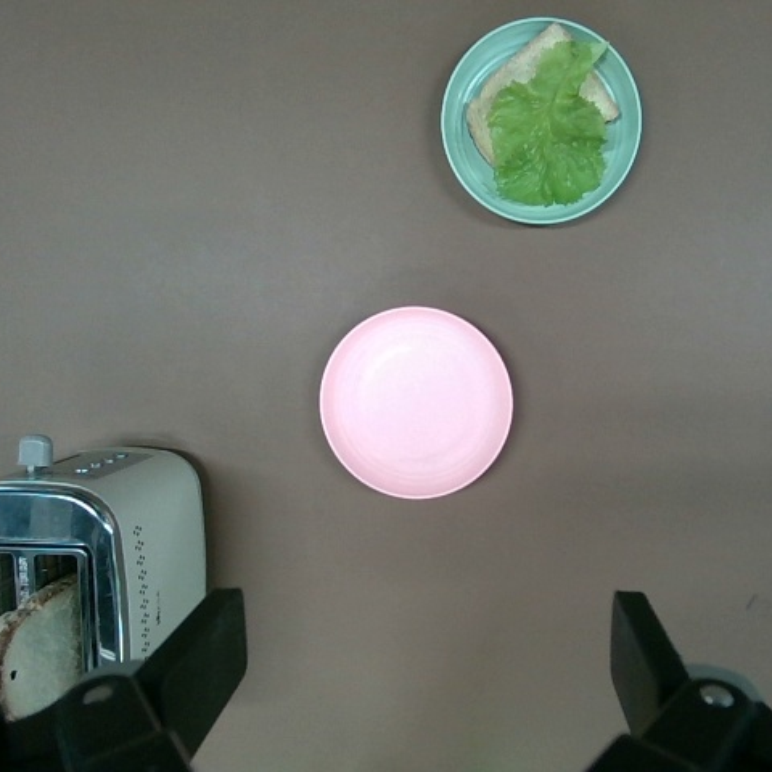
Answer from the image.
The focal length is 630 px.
1. How far does the toaster located at (x=86, y=547) sit to either side of the jaws?
(1) left 28.8 centimeters
(2) right 28.8 centimeters
1
2. How far ahead of the fingertips is the toaster located at (x=86, y=547), measured along the gripper's pointing direction?
(1) 31.0 centimeters
(2) 19.7 centimeters
(3) 49.0 centimeters
(4) 12.5 centimeters
1
